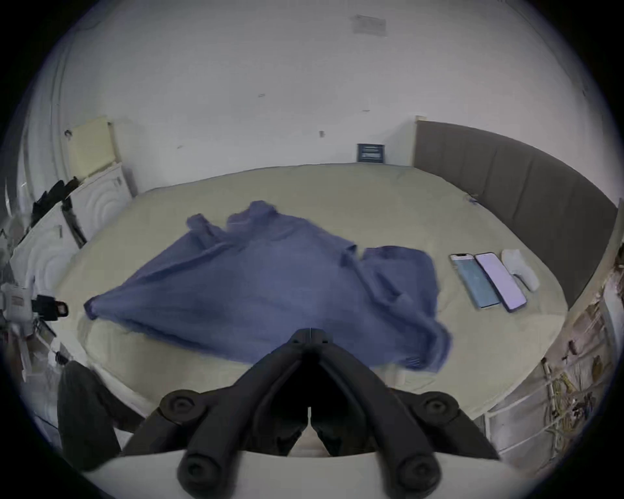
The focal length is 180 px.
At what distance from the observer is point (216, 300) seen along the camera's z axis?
0.273 metres

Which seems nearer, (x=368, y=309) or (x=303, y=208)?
(x=368, y=309)

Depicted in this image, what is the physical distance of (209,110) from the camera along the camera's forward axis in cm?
81.7

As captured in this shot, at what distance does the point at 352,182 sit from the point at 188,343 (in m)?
0.742

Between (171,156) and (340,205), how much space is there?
1.285m

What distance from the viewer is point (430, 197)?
0.554 meters

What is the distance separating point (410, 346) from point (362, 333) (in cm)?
7.1

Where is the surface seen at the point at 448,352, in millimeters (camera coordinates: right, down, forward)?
(201, 151, 197)

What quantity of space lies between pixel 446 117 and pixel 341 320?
145.7 cm

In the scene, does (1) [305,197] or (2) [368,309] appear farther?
(1) [305,197]

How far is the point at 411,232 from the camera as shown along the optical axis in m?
0.419

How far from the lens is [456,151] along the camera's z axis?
56.1cm

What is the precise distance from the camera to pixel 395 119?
890 millimetres

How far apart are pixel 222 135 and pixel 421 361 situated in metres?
1.347

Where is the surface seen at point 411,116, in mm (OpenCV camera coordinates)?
(635, -848, 864)

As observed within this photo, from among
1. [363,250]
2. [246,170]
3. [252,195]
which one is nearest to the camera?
[363,250]

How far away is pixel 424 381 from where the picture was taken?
17.5 centimetres

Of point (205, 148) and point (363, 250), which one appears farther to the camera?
point (205, 148)

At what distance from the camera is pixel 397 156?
40.93 inches

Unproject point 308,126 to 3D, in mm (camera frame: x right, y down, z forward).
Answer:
(-24, -730, 942)

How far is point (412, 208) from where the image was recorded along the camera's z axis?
505 mm

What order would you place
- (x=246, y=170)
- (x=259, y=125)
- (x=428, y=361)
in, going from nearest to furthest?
(x=428, y=361), (x=259, y=125), (x=246, y=170)

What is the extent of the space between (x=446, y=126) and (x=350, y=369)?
3.331 feet
